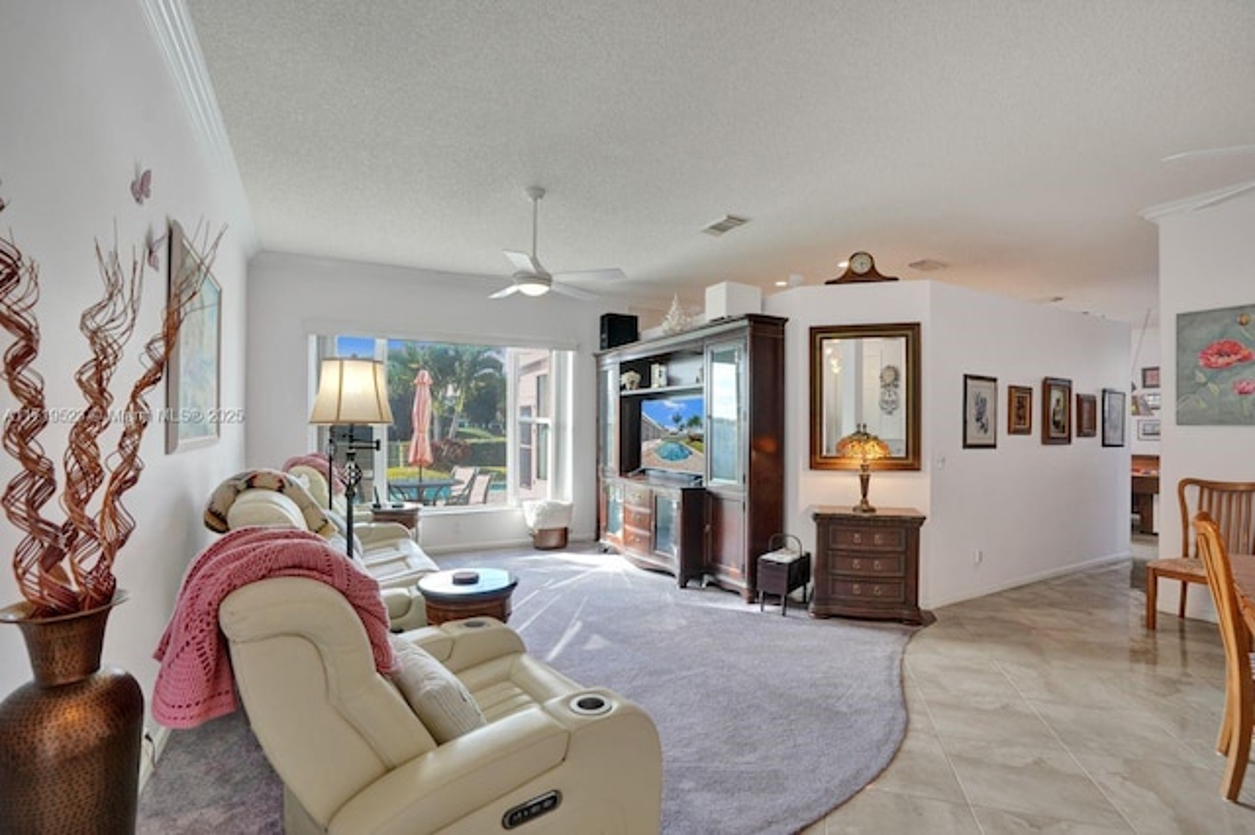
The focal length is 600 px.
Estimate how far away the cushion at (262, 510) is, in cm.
248.8
